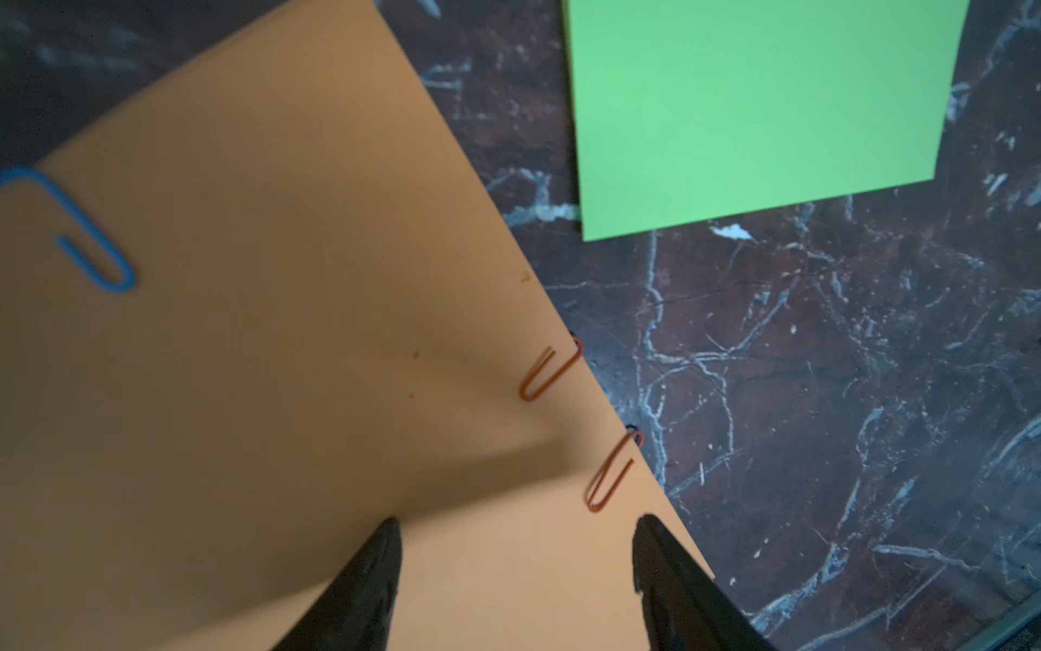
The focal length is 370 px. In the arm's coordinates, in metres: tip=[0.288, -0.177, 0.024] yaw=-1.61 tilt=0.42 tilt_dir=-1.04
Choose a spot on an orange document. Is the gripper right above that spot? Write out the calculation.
Orange document: pixel (262, 403)
Spot straight below the gripper: (508, 505)
Offset right in the image ≈ -0.055 m
Offset up in the image ≈ 0.038 m
Image right, in the arm's axes = (cos(yaw), sin(yaw)) = (cos(-1.61), sin(-1.61)) = (-0.039, -0.999)
Image up, in the arm's axes = (-sin(yaw), cos(yaw)) = (0.999, -0.039)
Move = offset right × image right + offset up × image up = -0.055 × (-0.039, -0.999) + 0.038 × (0.999, -0.039) = (0.040, 0.053) m
Goal = tip + move = (0.288, -0.177) + (0.040, 0.053) = (0.328, -0.124) m
Distance to move = √(0.040² + 0.053²) = 0.066 m
Lined up (within 0.02 m)? 0.066 ≥ 0.02, so no
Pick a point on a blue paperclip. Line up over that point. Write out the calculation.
Blue paperclip: pixel (110, 286)
Spot straight below the gripper: (508, 505)
Offset right in the image ≈ -0.074 m
Offset up in the image ≈ 0.062 m
Image right, in the arm's axes = (cos(yaw), sin(yaw)) = (cos(-1.61), sin(-1.61)) = (-0.039, -0.999)
Image up, in the arm's axes = (-sin(yaw), cos(yaw)) = (0.999, -0.039)
Move = offset right × image right + offset up × image up = -0.074 × (-0.039, -0.999) + 0.062 × (0.999, -0.039) = (0.065, 0.072) m
Goal = tip + move = (0.288, -0.177) + (0.065, 0.072) = (0.353, -0.105) m
Distance to move = √(0.065² + 0.072²) = 0.097 m
Lined up before moving (within 0.02 m)? 0.097 ≥ 0.02, so no
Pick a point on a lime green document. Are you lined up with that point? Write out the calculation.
Lime green document: pixel (753, 104)
Spot straight below the gripper: (508, 505)
Offset right in the image ≈ 0.073 m
Offset up in the image ≈ 0.103 m
Image right, in the arm's axes = (cos(yaw), sin(yaw)) = (cos(-1.61), sin(-1.61)) = (-0.039, -0.999)
Image up, in the arm's axes = (-sin(yaw), cos(yaw)) = (0.999, -0.039)
Move = offset right × image right + offset up × image up = 0.073 × (-0.039, -0.999) + 0.103 × (0.999, -0.039) = (0.100, -0.077) m
Goal = tip + move = (0.288, -0.177) + (0.100, -0.077) = (0.388, -0.254) m
Distance to move = √(0.100² + (-0.077)²) = 0.126 m
Lined up (within 0.02 m)? 0.126 ≥ 0.02, so no
